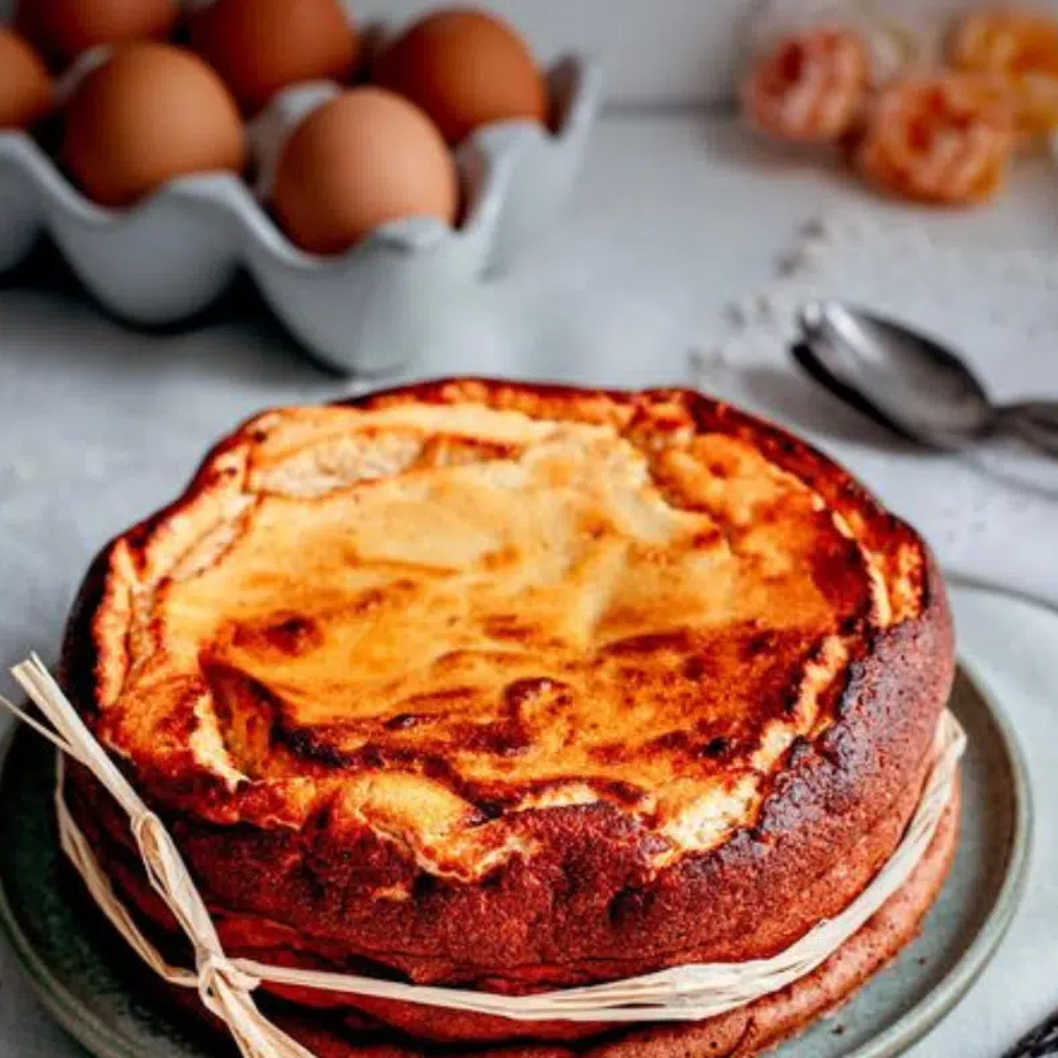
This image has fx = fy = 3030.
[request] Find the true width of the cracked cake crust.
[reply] approx. 15.8 centimeters
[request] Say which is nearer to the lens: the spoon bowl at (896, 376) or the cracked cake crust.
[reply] the cracked cake crust
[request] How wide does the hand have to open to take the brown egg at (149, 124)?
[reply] approx. 4.5 centimeters
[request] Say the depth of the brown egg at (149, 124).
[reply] approx. 77.0 centimeters
